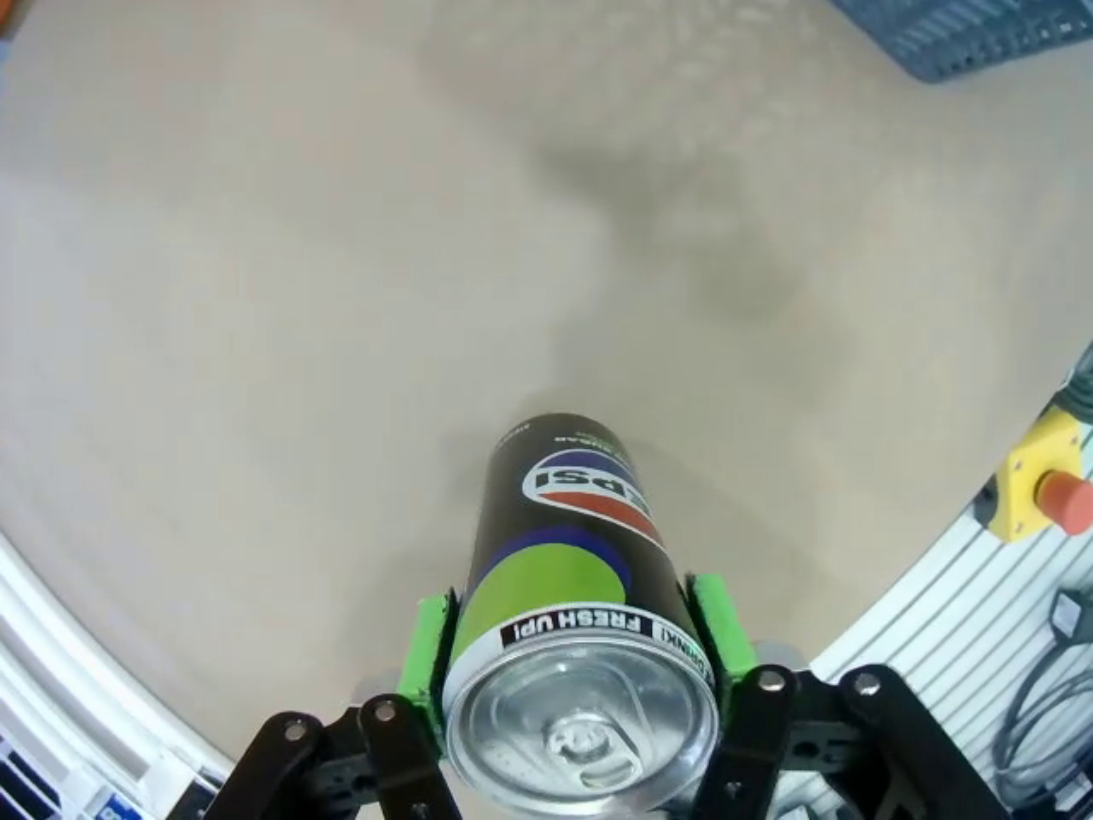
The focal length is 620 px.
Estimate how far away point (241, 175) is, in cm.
23.7
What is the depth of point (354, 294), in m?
0.25
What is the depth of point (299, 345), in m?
0.26
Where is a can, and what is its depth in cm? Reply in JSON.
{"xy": [578, 701], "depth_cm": 10.7}
